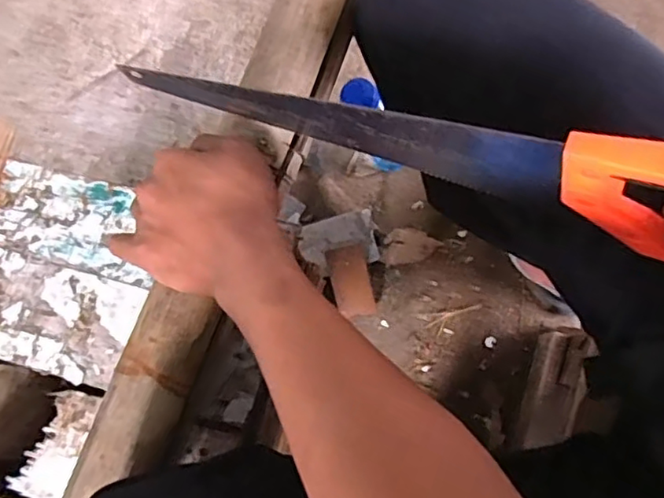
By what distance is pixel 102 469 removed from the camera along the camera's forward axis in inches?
15.41

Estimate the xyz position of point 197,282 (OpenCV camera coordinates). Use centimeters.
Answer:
(-8.7, 2.1, 39.1)

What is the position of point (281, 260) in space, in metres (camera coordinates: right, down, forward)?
(-0.030, 0.007, 0.355)

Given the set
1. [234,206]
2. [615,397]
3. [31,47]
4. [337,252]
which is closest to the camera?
[234,206]

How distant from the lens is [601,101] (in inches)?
15.93

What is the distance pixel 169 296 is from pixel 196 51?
0.594 meters

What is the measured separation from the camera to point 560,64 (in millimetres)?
403

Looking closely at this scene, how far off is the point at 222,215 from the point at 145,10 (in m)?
0.680

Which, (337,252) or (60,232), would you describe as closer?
(60,232)

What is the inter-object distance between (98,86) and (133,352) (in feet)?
2.053

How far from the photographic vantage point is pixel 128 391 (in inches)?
15.88

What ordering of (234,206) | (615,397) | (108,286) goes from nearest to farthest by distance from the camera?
(234,206) → (615,397) → (108,286)

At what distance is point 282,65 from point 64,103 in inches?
23.49

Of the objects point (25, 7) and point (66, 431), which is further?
point (25, 7)

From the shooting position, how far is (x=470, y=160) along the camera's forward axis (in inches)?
14.28

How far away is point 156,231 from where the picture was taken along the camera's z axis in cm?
39.7

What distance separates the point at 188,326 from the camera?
41.2 centimetres

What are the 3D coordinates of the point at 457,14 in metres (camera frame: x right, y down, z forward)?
(0.083, -0.156, 0.399)

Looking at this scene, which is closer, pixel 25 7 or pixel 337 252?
pixel 337 252

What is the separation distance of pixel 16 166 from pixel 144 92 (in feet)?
1.422

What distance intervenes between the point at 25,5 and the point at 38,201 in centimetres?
59.6

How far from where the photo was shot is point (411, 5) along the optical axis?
40.2 cm

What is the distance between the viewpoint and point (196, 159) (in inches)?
15.63
